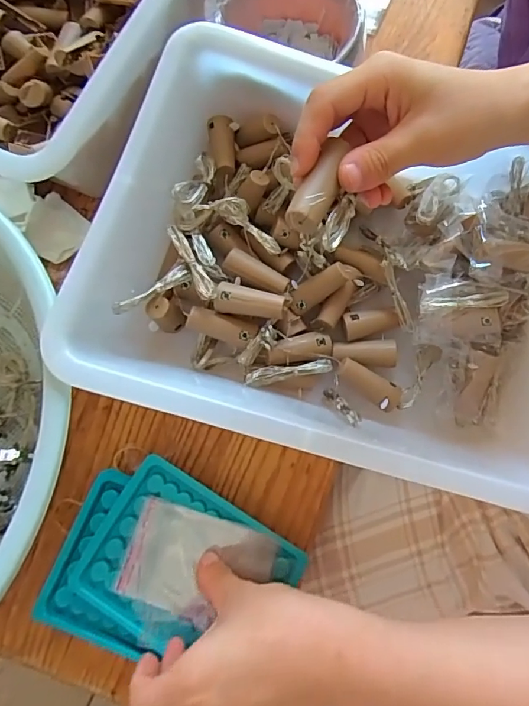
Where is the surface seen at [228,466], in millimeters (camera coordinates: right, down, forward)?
(-22, 78, 394)

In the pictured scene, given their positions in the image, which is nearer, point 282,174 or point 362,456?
point 362,456

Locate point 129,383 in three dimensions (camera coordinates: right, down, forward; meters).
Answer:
(-0.072, 0.011, 0.293)

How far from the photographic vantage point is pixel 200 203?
34.3 centimetres

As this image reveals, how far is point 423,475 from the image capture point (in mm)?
284

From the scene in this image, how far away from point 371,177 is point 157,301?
0.184 m

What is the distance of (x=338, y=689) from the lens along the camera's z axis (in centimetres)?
28.0

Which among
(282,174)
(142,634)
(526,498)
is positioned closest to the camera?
(526,498)

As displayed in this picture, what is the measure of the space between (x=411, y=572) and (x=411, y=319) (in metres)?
0.193

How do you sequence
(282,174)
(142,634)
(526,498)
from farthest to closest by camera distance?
(142,634) → (282,174) → (526,498)

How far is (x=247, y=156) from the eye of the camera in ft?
1.204

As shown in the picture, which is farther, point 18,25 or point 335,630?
point 18,25

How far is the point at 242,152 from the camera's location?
14.53 inches

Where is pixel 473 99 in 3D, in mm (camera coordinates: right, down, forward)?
(100, -121, 193)

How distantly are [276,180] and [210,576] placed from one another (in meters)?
0.273

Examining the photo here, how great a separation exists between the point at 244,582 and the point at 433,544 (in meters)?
0.147

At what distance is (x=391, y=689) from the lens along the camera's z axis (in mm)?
275

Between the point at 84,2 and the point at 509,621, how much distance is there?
0.562 metres

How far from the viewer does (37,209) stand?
0.385 meters

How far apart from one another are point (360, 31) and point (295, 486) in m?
0.354

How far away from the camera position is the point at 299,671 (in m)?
0.284

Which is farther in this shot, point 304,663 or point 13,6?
point 13,6

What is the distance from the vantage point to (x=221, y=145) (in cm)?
36.5
